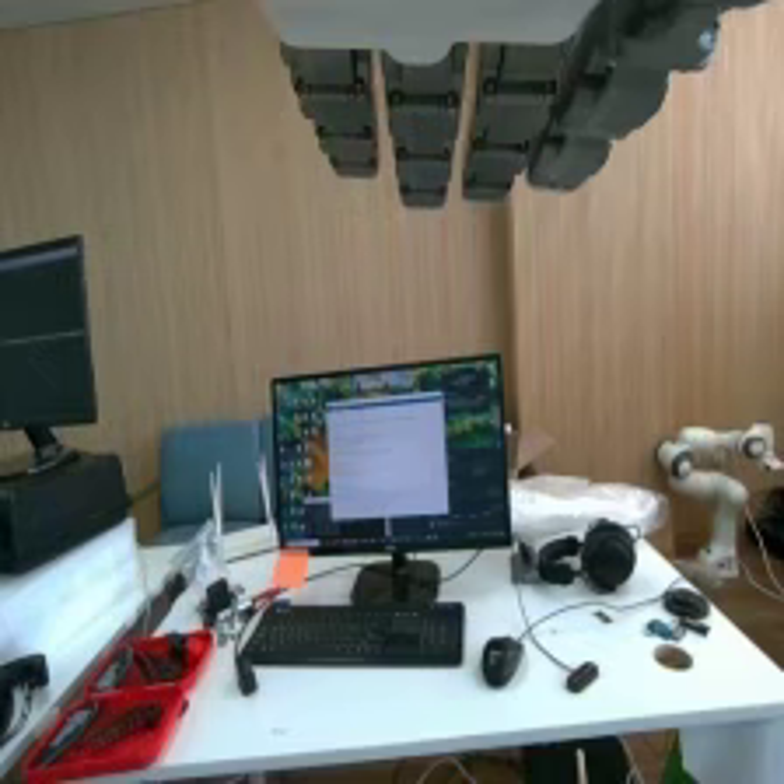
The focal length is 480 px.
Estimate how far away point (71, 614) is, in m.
1.066
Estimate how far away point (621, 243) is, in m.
2.578
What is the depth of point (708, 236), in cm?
263.7
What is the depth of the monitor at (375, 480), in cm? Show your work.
Real span ≈ 52.3 cm
Endpoints: (279, 486), (506, 473)
Span in the image = √((506 − 279)² + (486 − 473)²) = 227 px
Depth = focal length × real span / span in the image = 480 × 52.3 / 227 = 110.6 cm
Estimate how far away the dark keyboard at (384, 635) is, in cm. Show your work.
Real span ≈ 42.5 cm
Endpoints: (253, 635), (460, 635)
Span in the image = 460 − 253 = 207 px
Depth = focal length × real span / span in the image = 480 × 42.5 / 207 = 98.6 cm
